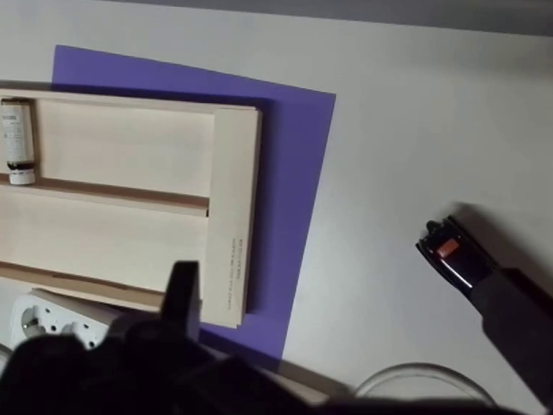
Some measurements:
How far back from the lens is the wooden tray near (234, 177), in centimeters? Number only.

43.5

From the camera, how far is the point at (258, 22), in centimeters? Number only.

43.6

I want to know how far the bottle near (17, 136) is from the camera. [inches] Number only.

18.7

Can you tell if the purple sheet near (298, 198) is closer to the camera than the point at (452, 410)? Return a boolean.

False

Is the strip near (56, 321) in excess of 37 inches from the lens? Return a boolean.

False

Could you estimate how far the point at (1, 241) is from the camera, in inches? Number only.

20.4

